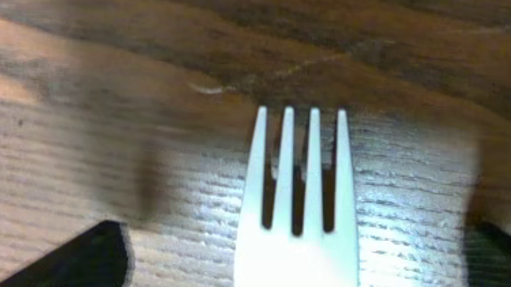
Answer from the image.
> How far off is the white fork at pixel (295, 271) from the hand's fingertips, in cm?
0.7 centimeters.
